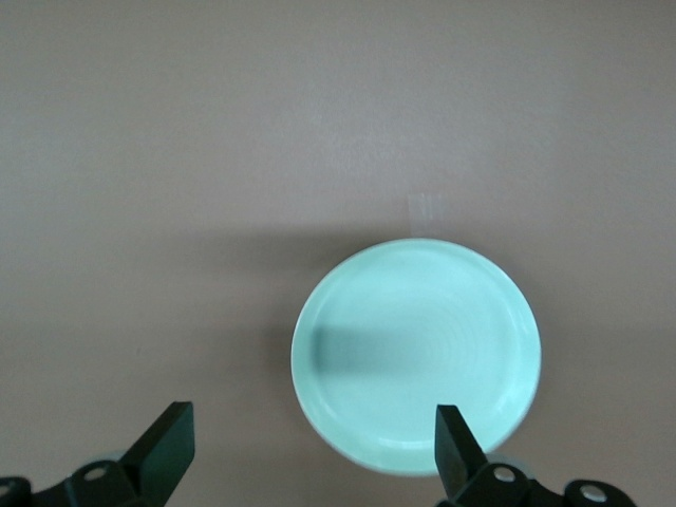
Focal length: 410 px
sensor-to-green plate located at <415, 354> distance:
31.8 cm
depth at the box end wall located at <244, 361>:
No box end wall in this image
